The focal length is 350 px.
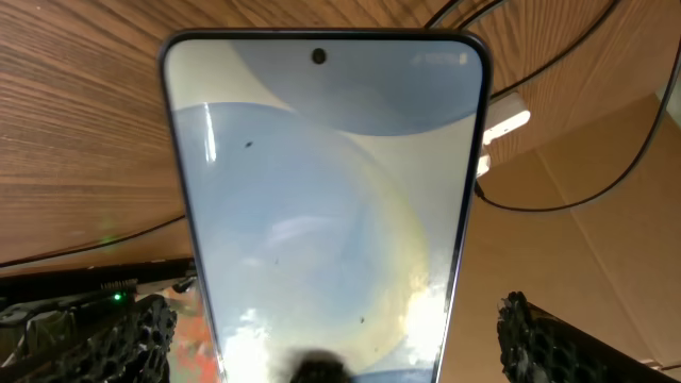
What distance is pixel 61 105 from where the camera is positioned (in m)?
0.16

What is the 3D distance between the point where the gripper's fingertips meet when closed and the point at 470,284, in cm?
72.0

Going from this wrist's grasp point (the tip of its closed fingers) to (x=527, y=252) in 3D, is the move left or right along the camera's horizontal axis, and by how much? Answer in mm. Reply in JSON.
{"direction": "right", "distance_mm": 378}

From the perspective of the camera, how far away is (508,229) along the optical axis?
718mm

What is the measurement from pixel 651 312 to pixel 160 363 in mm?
804

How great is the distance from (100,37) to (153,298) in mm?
113

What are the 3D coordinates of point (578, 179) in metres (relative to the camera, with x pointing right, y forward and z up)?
(0.464, 0.671, 0.025)

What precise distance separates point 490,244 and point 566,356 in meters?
0.72

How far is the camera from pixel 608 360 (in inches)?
2.42

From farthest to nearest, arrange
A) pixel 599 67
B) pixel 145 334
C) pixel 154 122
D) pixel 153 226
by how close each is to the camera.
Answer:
pixel 599 67, pixel 153 226, pixel 154 122, pixel 145 334

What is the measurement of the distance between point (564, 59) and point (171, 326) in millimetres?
386

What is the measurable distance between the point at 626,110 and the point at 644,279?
31.3 cm

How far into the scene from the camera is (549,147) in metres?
0.70

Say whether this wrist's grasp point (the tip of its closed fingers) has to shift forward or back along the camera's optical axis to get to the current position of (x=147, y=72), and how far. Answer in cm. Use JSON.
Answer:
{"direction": "forward", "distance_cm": 6.8}

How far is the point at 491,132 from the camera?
37.6cm

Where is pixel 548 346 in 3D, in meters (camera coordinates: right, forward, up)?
(0.046, 0.077, -0.035)

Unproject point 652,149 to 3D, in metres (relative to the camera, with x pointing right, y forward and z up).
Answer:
(0.566, 0.622, 0.077)

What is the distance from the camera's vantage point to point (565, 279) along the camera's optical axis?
2.180ft

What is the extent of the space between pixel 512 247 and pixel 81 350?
76.6 centimetres

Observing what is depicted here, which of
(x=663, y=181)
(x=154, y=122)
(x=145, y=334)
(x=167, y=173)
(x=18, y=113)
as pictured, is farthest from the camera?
(x=663, y=181)

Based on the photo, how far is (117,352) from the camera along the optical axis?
0.07 m

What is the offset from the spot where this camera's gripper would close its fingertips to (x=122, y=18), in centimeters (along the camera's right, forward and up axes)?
(-8.4, 3.8, 10.1)

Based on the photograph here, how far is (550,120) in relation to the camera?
538mm

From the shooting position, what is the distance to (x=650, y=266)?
609mm

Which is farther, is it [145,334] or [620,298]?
[620,298]

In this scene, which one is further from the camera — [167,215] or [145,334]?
[167,215]

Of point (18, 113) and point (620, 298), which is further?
point (620, 298)
